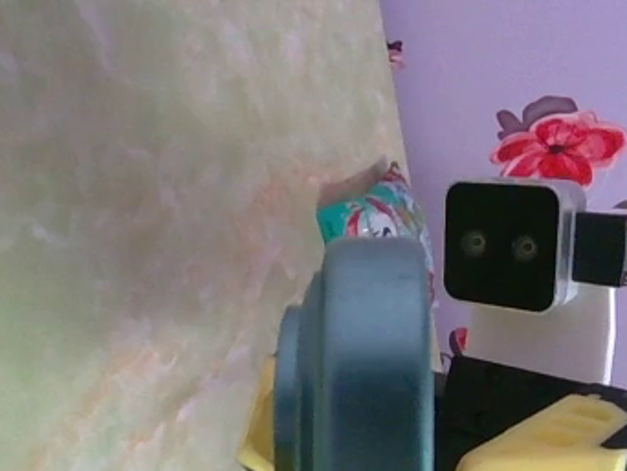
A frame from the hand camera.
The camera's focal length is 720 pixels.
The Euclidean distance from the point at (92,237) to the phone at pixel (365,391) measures 10.4 inches.
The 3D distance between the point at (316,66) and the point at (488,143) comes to 8.8 inches.
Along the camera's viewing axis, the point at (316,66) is 20.6 inches out.
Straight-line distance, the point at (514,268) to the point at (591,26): 18.6 inches.
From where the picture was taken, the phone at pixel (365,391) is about 2.1 inches away.
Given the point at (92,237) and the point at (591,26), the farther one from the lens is the point at (591,26).
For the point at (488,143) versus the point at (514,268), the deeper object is the point at (488,143).
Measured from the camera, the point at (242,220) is 16.0 inches away.
